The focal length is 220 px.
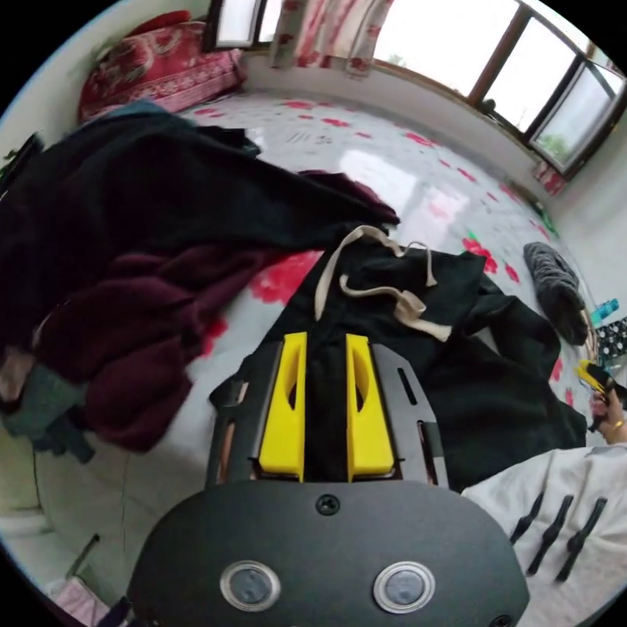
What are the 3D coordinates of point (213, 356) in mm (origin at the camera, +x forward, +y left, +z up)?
(326, 162, -66)

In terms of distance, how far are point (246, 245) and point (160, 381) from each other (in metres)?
0.242

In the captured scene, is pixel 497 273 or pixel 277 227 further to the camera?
pixel 497 273

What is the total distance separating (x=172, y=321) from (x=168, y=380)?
80 mm

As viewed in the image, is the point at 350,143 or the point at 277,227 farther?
the point at 350,143

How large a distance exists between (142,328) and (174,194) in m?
0.204

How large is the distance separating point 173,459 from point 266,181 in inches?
19.78

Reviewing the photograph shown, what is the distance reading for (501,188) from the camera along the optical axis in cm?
115.8

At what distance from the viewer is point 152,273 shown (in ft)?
0.851

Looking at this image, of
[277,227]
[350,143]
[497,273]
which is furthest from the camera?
[350,143]

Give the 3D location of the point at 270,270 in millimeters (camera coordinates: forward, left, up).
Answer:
(413, 83, 84)

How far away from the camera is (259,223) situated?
1.175 feet

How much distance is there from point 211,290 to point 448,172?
1.321 m

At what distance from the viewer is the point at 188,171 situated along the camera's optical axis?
278 mm

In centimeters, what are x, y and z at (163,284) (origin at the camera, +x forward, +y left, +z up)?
(26.6, 21.0, 4.5)

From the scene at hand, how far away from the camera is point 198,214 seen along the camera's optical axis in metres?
0.294

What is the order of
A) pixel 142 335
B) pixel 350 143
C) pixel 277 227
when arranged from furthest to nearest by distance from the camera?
pixel 350 143, pixel 277 227, pixel 142 335

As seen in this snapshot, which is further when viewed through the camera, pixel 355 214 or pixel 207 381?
pixel 355 214

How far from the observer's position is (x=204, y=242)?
0.971 ft

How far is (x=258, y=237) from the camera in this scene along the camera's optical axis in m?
0.351

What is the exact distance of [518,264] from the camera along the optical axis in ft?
2.120

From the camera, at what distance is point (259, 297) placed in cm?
38.5

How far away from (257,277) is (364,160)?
0.729m
